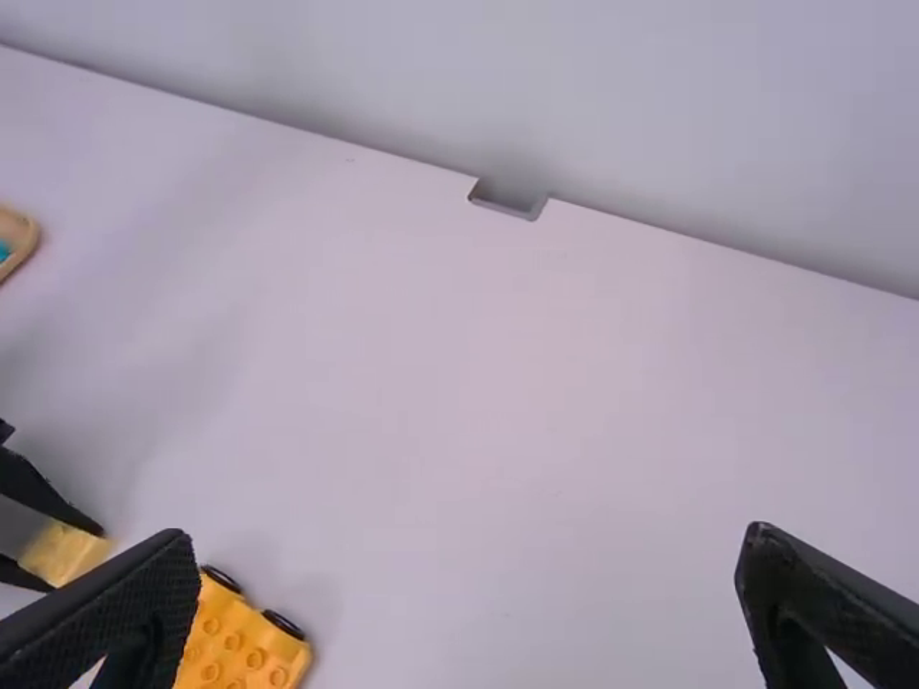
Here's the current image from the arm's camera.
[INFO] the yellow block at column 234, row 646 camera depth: 297 millimetres
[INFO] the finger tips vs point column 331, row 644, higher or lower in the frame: higher
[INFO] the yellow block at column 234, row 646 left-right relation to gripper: left
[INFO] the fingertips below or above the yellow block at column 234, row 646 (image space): above
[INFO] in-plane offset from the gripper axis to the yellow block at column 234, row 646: left: 122 millimetres, then down: 199 millimetres
